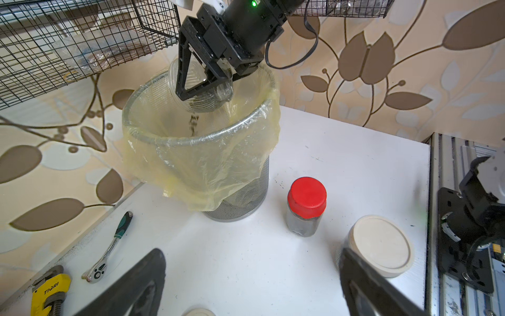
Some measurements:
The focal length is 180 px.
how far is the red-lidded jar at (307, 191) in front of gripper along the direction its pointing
7.9 inches
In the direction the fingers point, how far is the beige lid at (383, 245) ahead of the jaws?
4.5 inches
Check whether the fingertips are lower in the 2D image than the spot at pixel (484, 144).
yes
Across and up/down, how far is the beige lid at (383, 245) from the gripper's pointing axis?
right: 7.6 inches and down: 5.3 inches
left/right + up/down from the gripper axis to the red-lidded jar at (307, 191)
right: 4.0 inches and down: 4.3 inches
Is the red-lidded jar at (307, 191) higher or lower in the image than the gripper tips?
higher
